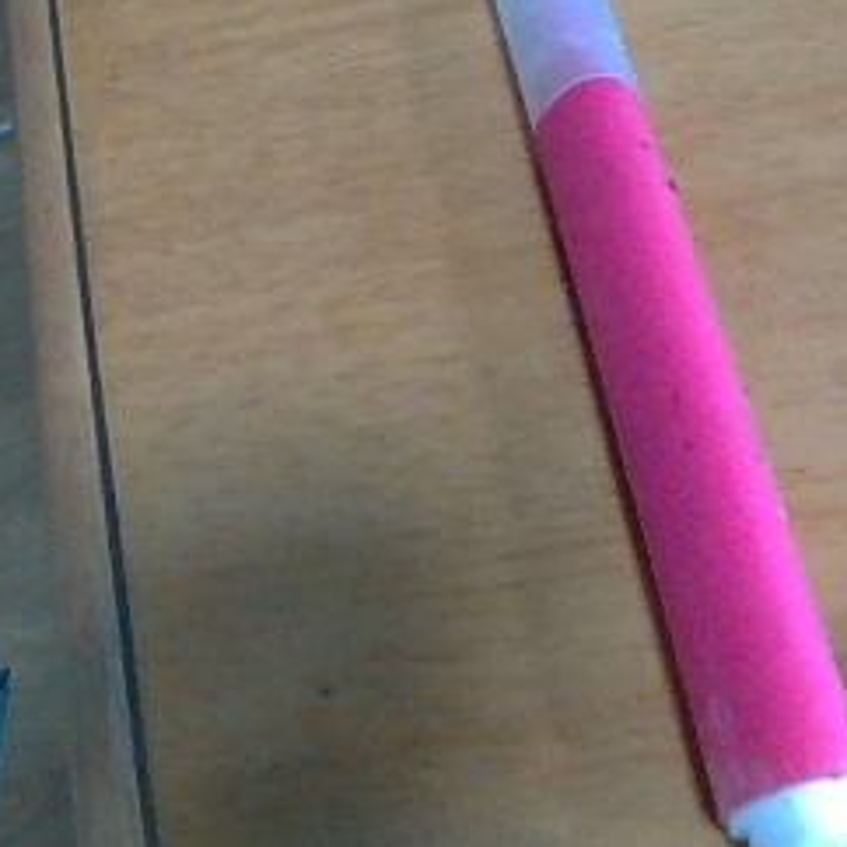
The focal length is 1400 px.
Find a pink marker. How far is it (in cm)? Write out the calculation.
Location: (691, 463)
Opposite edges: (603, 412), (737, 369)
Span in the image = √((737 − 603)² + (412 − 369)²) = 141 px
True span ≈ 1.6 cm
Depth = focal length × true span / span in the image = 1400 × 1.6 / 141 = 15.9 cm
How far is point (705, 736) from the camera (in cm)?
14.0
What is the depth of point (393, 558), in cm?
15.8
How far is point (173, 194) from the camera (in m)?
0.187
